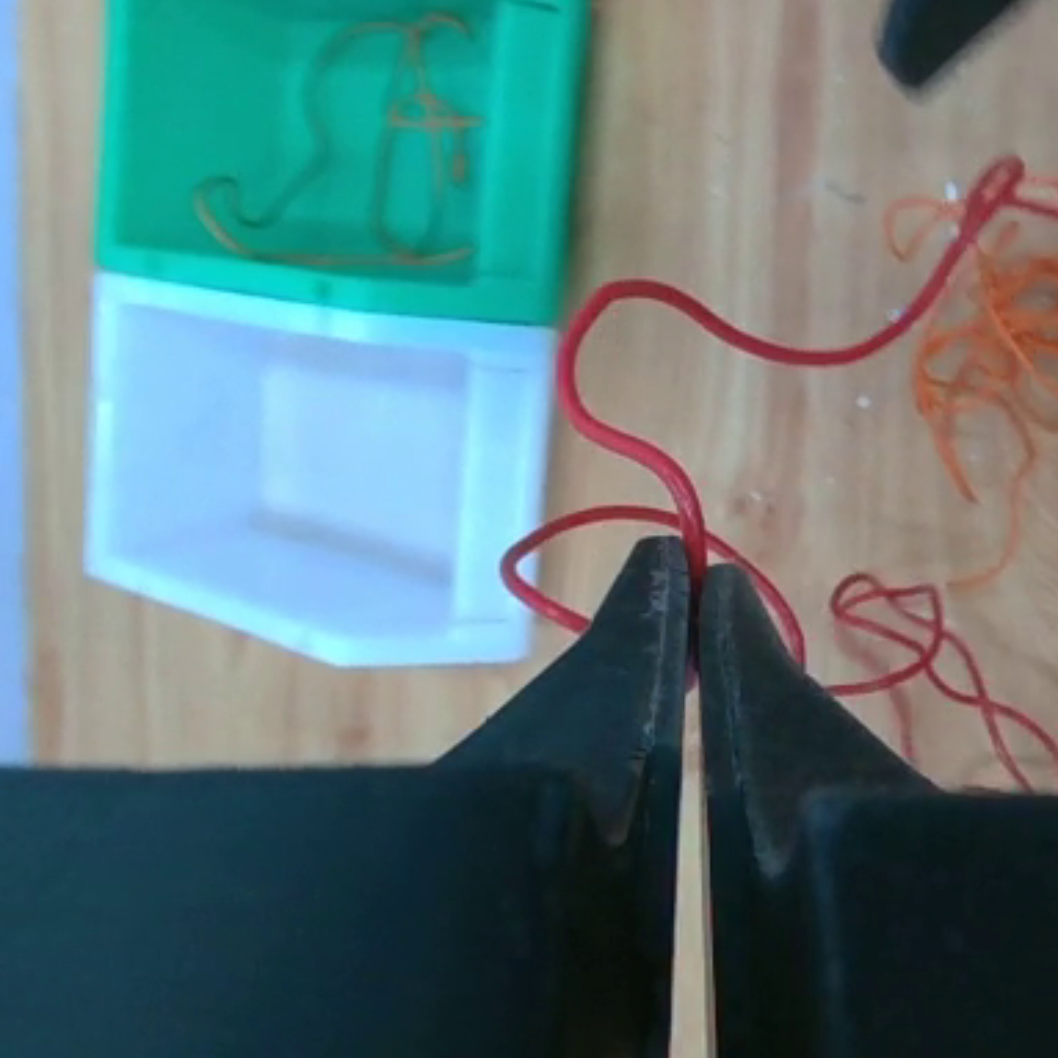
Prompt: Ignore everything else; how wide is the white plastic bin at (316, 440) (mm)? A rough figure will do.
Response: 119

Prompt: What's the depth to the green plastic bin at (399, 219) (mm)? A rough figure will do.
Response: 476

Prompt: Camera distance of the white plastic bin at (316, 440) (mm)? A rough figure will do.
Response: 509

